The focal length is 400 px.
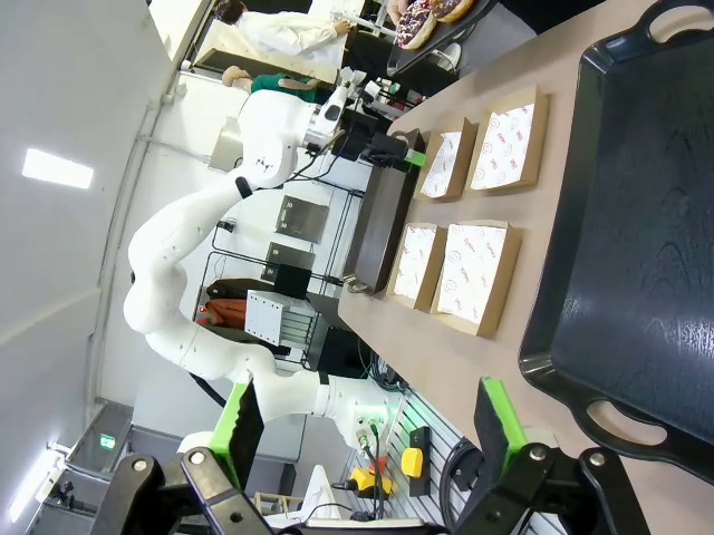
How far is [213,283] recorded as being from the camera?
3683 millimetres

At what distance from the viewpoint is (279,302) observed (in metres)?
2.047

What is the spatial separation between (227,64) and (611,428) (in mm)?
4935

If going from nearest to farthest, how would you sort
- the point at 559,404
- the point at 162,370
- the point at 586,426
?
the point at 586,426, the point at 559,404, the point at 162,370

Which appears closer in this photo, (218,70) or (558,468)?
(558,468)

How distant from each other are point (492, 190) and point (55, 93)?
2.519 m

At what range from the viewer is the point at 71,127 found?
82.62 inches

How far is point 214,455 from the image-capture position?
10.7cm

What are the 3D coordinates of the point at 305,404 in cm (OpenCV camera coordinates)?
(-13.2, 31.3, 95.5)

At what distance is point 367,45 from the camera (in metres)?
2.103

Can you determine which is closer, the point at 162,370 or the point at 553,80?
the point at 553,80

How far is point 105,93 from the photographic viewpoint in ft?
7.831

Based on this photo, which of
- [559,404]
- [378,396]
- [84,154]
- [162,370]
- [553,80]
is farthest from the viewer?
[162,370]

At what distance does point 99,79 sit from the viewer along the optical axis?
87.16 inches

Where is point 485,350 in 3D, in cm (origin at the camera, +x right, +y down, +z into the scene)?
(16.0, 9.3, 48.7)

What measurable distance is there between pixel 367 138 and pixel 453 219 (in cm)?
21.4

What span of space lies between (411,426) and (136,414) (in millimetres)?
3938

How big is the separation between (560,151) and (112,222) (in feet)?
13.001

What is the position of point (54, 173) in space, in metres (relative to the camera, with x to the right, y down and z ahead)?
(-1.998, -0.680, 2.056)

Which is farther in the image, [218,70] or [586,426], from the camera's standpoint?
[218,70]

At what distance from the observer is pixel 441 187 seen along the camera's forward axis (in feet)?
2.249

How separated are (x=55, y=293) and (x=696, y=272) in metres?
3.411

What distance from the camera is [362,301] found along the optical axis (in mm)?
986
